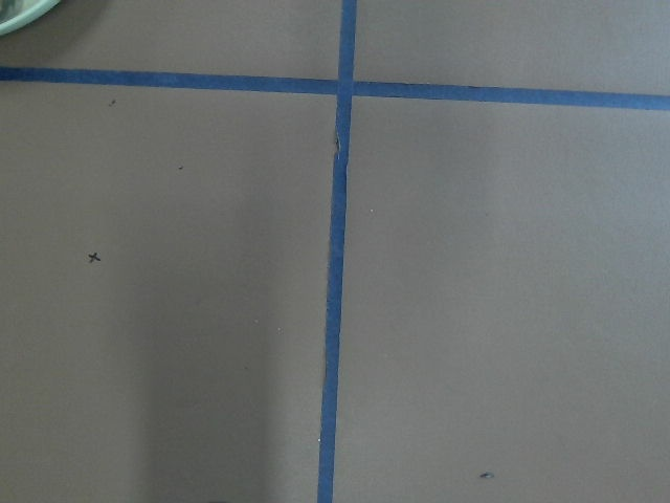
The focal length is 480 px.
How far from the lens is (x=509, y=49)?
32.8cm

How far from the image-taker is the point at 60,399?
0.326m

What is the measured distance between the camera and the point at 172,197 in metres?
0.327

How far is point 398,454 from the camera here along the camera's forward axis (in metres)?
0.326

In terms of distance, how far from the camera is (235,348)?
0.327 metres

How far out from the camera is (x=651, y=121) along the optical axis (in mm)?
328

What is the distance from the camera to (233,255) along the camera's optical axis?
32.7cm

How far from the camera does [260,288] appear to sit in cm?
32.7

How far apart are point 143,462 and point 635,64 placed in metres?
0.429

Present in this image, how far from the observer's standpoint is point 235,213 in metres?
0.327

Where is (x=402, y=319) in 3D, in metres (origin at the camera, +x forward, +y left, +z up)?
(0.327, -0.045, -0.047)

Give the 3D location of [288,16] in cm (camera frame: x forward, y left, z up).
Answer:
(32.8, 3.2, 15.8)

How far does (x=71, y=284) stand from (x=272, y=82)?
19.2 centimetres

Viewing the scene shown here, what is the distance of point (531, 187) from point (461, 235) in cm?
5.8

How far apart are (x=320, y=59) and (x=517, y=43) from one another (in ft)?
0.439

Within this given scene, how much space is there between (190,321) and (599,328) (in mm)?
277

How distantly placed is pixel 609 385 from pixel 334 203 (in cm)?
22.3

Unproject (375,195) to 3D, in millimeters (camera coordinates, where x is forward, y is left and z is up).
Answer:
(327, -26, 37)
